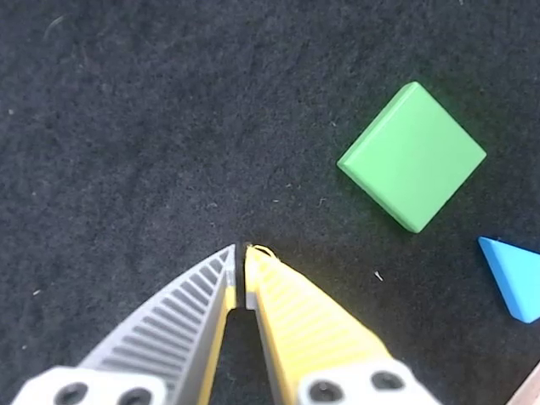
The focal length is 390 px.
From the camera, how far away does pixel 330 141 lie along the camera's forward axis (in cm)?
12.8

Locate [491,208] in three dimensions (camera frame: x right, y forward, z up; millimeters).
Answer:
(78, 138, -2)

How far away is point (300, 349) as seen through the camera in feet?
0.283

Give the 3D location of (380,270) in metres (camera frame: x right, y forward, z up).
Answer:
(0.038, 0.135, -0.023)

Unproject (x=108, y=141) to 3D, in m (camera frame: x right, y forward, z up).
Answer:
(-0.051, 0.120, 0.019)

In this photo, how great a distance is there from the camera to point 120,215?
0.403ft

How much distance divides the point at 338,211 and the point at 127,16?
91mm

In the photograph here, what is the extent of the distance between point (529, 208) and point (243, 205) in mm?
102

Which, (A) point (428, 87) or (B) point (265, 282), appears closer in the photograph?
(B) point (265, 282)

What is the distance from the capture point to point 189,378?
79 mm

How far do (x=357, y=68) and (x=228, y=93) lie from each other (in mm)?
43

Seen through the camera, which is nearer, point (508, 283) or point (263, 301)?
point (263, 301)

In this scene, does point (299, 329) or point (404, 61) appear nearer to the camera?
point (299, 329)

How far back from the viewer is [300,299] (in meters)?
0.102

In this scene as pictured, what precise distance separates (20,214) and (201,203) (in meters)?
0.056

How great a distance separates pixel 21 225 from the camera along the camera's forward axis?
0.120m

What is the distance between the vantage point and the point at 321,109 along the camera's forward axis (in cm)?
12.7

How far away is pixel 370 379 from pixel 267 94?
87 millimetres

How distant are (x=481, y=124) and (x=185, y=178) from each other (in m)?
0.102

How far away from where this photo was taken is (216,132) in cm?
12.4

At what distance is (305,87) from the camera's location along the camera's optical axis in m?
0.126
